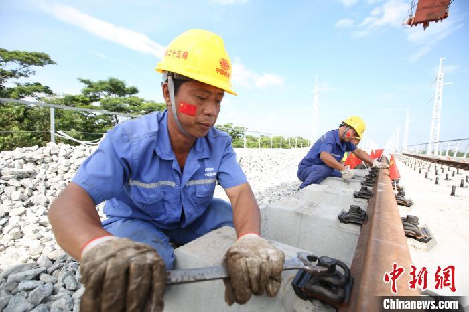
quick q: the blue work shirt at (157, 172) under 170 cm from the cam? Yes
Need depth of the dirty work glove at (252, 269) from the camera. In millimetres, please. Roughly 524 mm
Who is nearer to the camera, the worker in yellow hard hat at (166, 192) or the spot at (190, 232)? The worker in yellow hard hat at (166, 192)
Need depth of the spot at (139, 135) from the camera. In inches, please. Roughly 31.6 in
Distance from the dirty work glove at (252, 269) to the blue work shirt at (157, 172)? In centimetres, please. Roughly 44.6 cm
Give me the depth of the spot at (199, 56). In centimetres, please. Roughly 80.1 cm
